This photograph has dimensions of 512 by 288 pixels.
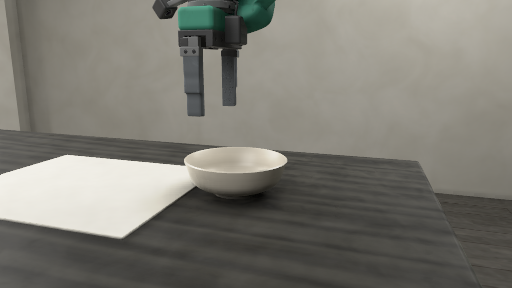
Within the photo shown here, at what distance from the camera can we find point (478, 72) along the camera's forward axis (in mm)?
2619

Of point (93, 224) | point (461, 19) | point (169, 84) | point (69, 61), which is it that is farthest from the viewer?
point (69, 61)

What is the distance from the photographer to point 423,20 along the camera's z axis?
2.652 meters

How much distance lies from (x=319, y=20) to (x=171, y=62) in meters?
1.304

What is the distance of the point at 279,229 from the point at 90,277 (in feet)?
0.660

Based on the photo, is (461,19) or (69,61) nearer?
(461,19)

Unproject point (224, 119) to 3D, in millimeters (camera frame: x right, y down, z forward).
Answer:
(-271, -210, 3230)

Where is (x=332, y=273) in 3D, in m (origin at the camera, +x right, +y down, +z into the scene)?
(0.070, 0.118, 0.343)

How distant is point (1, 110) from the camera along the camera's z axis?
3.375m

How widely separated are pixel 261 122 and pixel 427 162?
1.322 metres

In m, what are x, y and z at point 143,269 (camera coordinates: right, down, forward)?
(-0.104, 0.116, 0.346)

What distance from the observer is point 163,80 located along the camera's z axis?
332.2cm

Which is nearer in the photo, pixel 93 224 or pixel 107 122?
pixel 93 224

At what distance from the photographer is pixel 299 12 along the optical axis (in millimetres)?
2880

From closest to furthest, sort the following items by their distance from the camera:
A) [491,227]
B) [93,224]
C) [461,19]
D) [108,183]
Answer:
1. [93,224]
2. [108,183]
3. [491,227]
4. [461,19]

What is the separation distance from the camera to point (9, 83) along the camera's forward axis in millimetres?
3432

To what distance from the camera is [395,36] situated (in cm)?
272.3

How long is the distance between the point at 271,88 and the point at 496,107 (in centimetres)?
162.6

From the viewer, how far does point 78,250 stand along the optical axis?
14.95 inches

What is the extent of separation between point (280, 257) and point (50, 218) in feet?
0.918

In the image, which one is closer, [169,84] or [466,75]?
[466,75]

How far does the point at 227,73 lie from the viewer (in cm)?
57.2

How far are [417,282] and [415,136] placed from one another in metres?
2.709
